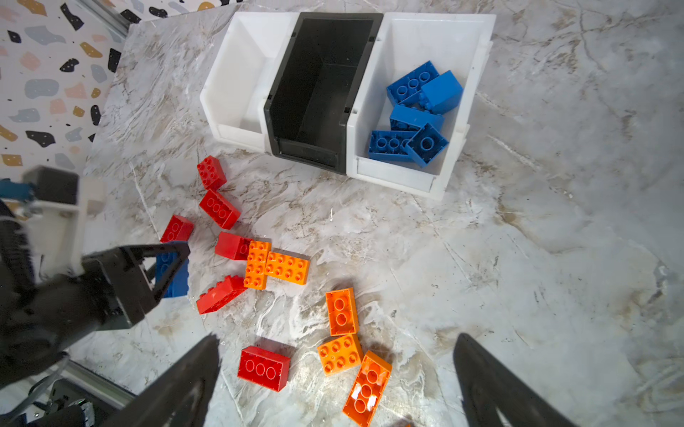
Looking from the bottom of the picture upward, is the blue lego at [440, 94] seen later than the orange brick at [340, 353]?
Yes
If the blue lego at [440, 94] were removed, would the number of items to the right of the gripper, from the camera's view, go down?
Yes
